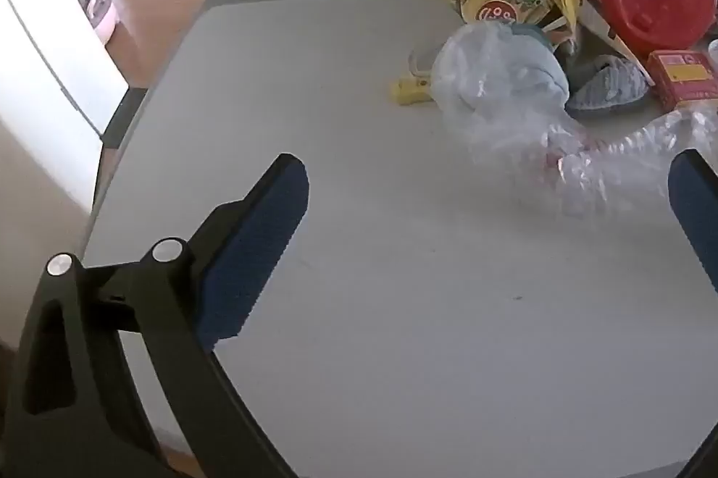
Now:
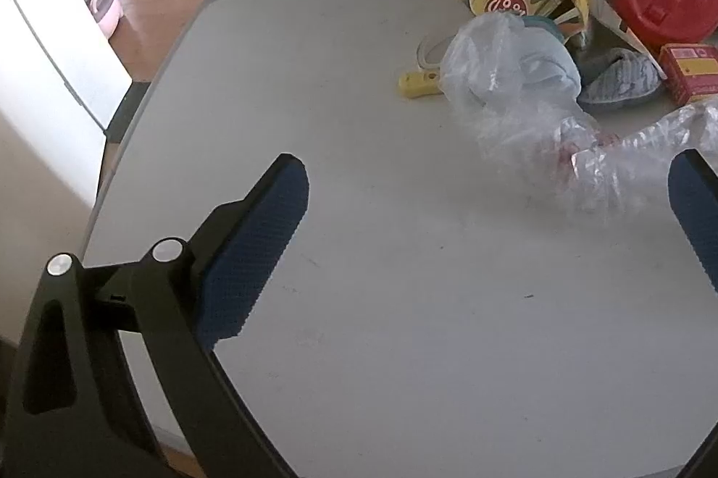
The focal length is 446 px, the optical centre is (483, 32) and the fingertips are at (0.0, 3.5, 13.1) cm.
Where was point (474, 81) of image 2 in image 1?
[463, 88]
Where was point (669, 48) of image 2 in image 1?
[657, 54]
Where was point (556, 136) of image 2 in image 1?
[542, 142]
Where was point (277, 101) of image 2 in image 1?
[273, 105]
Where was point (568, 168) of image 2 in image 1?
[555, 172]
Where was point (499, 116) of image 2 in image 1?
[488, 123]
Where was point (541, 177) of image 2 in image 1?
[529, 181]
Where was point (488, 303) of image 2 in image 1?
[481, 304]
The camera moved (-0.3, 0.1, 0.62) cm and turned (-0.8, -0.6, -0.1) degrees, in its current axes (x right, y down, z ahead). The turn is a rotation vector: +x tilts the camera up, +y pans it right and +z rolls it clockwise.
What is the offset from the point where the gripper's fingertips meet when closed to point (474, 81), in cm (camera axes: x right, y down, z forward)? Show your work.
Same point in image 1: (463, 88)
Lens distortion: small
Without the rotation = (463, 88) rotated by (0.8, 0.6, 0.1) degrees = (468, 82)
Disparity in x = 468 − 474 = -6 px, too small to triangulate
Estimated depth ≈ 21.5 cm
Right of the camera = (x − centre x) × depth / focal length = (474 − 483) × 21.5 / 446 = -0.4 cm
Down from the camera = (y − centre y) × depth / focal length = (81 − 32) × 21.5 / 446 = 2.4 cm
Offset = (right, down, depth) − fingertips = (-0.4, 2.4, 21.5) − (0.0, 3.5, 13.1) = (-0.4, -1.1, 8.4) cm
Is that point where the fingertips would close? no
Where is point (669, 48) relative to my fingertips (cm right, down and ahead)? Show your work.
Same point in image 1: (657, 54)
Lens distortion: small
Without the rotation = (657, 54) rotated by (0.8, 0.6, 0.1) degrees = (662, 48)
Disparity in x = 662 − 669 = -7 px, too small to triangulate
Estimated depth ≈ 26.9 cm
Right of the camera ≈ 12.0 cm
Down from the camera ≈ 1.0 cm
Offset = (right, down, depth) − fingertips = (12.0, 1.0, 26.9) − (0.0, 3.5, 13.1) = (12.0, -2.5, 13.8) cm
Is that point where the fingertips would close? no
